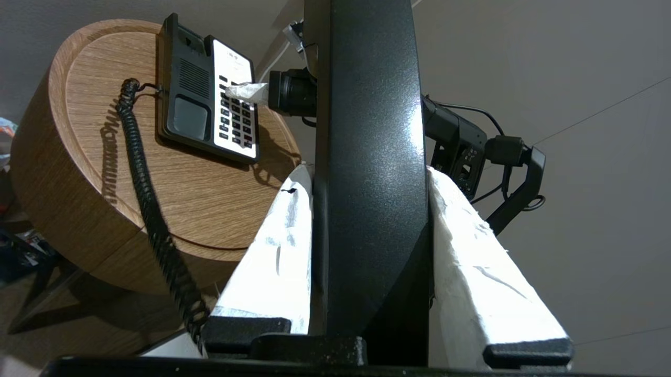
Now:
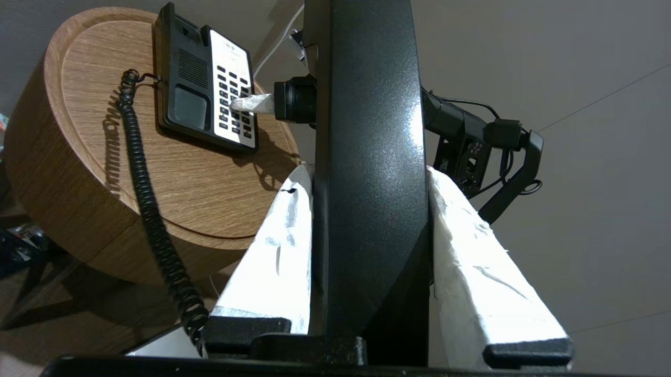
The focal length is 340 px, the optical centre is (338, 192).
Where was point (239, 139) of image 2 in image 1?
[239, 149]
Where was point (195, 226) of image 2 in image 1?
[196, 238]
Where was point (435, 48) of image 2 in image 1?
[439, 55]
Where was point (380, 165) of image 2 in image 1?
moved
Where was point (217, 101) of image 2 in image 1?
[218, 111]
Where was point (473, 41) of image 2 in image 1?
[478, 47]
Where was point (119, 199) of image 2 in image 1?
[119, 211]
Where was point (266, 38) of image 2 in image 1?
[270, 46]
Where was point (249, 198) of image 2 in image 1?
[250, 208]
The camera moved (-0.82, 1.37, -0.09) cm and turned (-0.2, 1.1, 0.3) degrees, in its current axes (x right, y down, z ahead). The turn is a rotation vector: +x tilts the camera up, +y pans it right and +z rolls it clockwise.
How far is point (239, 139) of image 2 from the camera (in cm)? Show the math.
In image 1: (239, 149)
Lens distortion: small
With the camera's turn undone = (239, 149) rotated by (0.2, -1.1, -0.3) degrees = (232, 148)
Shift in y = 148 - 139 = 9 px, too small to triangulate
Depth ≈ 51.7 cm
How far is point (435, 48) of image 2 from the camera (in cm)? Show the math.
In image 1: (439, 55)
Lens distortion: small
With the camera's turn undone = (439, 55) rotated by (0.2, -1.1, -0.3) degrees = (431, 54)
Shift in y = 54 - 48 = 6 px, too small to triangulate
Depth ≈ 86.3 cm
